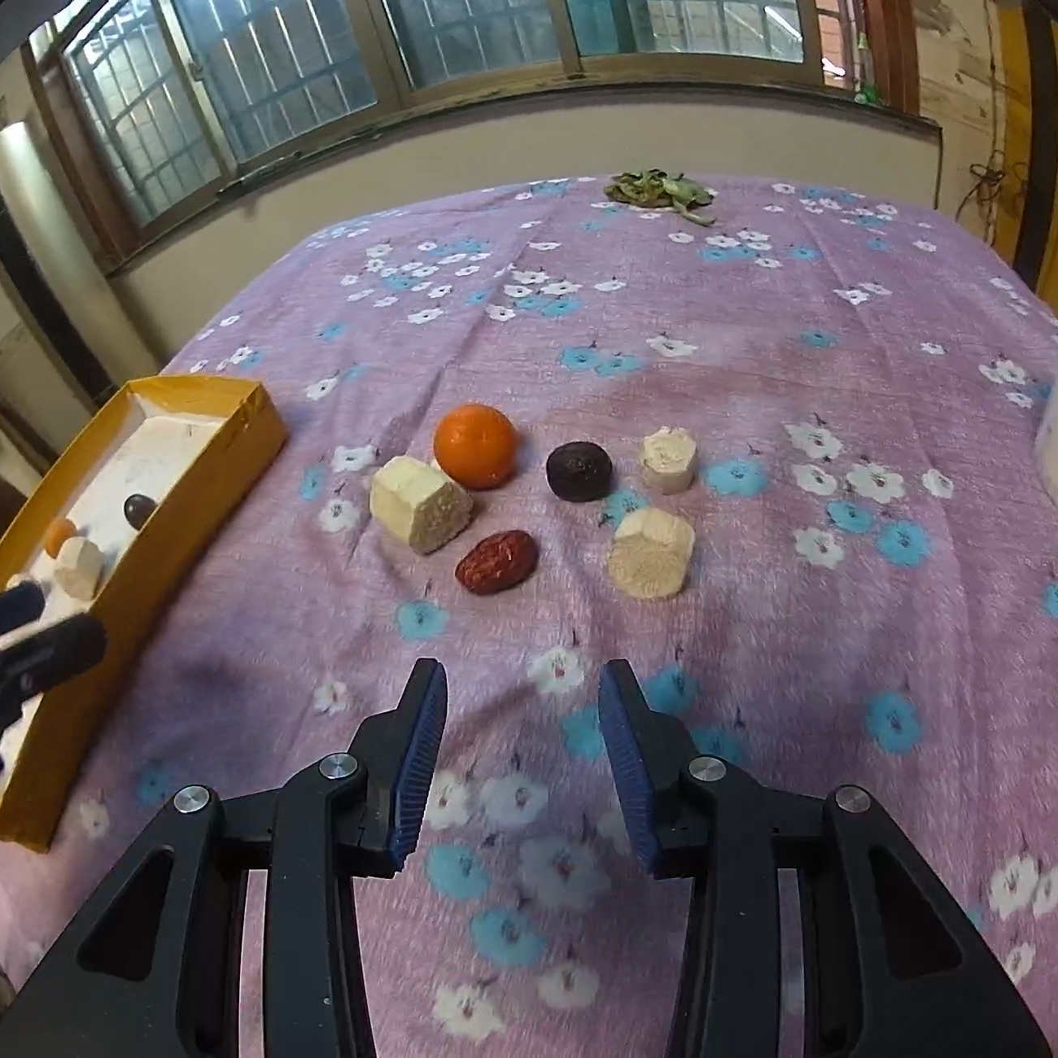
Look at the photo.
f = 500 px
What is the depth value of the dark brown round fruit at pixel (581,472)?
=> 18.7 cm.
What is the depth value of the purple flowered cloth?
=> 14.0 cm.
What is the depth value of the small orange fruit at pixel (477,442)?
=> 19.5 cm.
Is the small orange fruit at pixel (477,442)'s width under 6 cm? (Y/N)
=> Y.
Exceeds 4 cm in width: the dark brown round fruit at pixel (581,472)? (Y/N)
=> N.
